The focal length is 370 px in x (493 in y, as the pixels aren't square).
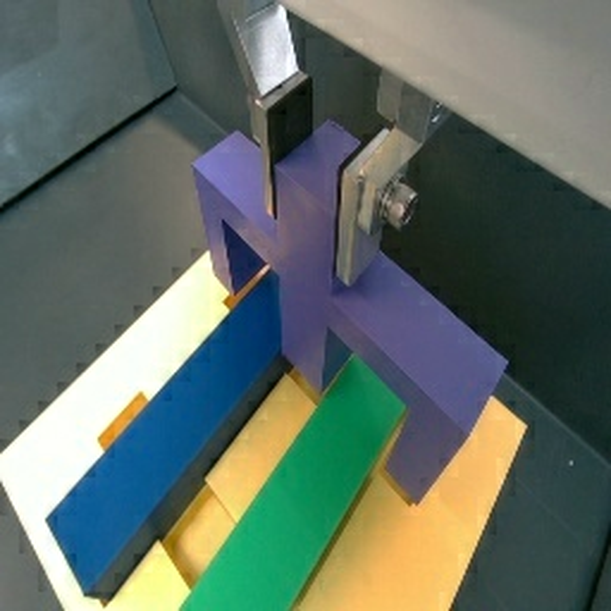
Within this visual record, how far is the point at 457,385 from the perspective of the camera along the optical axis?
0.137 metres

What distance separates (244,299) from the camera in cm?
23.5

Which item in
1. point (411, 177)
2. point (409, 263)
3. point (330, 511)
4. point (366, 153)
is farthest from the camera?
point (409, 263)

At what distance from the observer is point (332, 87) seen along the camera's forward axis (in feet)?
1.044

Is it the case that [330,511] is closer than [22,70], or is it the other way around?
[330,511]

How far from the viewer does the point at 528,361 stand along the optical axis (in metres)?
0.289

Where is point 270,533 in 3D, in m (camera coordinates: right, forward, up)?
(-0.013, 0.177, -0.082)

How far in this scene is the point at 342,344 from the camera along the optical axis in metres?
0.190

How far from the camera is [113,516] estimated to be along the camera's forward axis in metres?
0.180

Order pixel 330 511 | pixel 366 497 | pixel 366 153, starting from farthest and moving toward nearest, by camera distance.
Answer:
pixel 366 497, pixel 330 511, pixel 366 153

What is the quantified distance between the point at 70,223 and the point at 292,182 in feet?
1.073

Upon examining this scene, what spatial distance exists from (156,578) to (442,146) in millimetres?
281

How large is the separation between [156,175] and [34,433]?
24.2cm

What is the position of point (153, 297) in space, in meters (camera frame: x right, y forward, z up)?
(-0.130, 0.334, 0.005)

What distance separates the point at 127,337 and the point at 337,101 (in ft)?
0.730

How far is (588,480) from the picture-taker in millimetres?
269

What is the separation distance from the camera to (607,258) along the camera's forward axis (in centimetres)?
22.9

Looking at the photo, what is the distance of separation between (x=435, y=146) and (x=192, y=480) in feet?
0.795

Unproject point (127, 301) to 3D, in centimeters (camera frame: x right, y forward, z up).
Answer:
(-15.3, 33.1, 0.2)

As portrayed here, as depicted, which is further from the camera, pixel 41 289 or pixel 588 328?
pixel 41 289

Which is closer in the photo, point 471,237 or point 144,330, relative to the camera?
point 144,330

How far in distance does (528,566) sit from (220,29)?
16.99 inches

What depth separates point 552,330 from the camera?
0.881 ft
